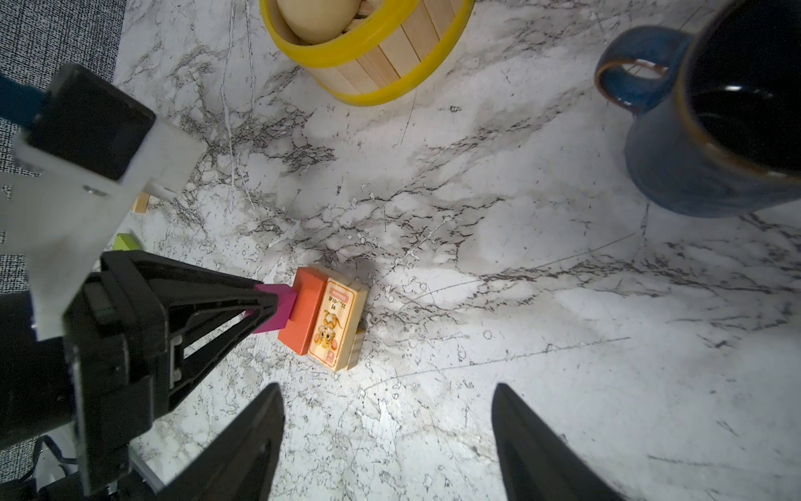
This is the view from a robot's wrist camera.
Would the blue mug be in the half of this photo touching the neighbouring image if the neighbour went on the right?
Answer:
yes
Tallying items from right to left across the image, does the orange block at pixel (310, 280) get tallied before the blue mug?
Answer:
no
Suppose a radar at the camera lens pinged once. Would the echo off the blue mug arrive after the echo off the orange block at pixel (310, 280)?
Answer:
no
